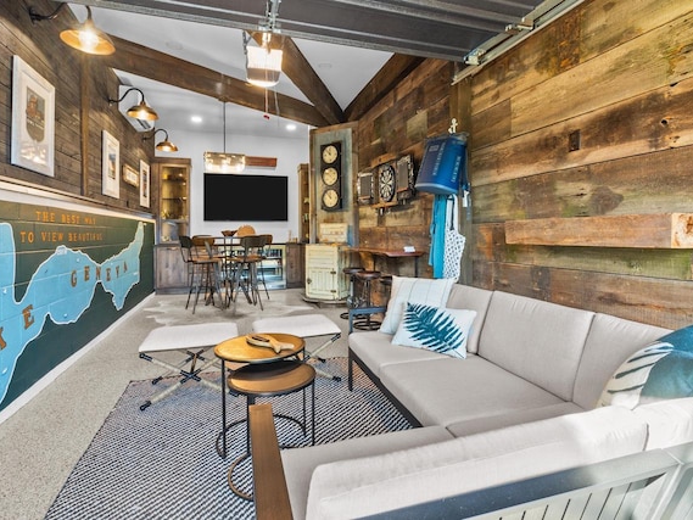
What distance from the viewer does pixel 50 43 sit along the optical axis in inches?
128

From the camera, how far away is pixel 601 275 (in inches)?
81.2

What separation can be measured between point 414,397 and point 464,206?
1961 mm

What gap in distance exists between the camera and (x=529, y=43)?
2516 mm

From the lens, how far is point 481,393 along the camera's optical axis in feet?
5.46

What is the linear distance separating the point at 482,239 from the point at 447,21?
1.57m

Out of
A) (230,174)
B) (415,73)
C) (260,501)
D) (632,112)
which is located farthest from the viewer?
(230,174)

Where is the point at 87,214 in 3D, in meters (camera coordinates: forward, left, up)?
(3.62, 2.50, 0.44)

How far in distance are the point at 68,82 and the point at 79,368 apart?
270cm

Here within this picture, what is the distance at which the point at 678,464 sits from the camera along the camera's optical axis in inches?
26.8

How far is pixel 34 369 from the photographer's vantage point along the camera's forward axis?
8.57 ft

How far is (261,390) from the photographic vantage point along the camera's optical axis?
5.53 ft

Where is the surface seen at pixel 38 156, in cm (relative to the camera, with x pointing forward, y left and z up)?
(291, 239, 80)

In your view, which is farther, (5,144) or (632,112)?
(5,144)

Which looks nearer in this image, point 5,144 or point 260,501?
point 260,501

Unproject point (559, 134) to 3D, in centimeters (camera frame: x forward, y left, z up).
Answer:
(227, -131, 77)

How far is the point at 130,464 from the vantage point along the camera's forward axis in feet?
5.97

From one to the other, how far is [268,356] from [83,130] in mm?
3592

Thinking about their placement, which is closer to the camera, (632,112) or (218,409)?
(632,112)

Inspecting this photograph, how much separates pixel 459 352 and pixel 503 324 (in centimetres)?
29

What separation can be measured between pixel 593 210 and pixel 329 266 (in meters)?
3.99

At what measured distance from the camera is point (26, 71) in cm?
277

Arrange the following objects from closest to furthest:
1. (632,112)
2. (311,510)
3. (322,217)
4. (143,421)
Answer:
(311,510) < (632,112) < (143,421) < (322,217)
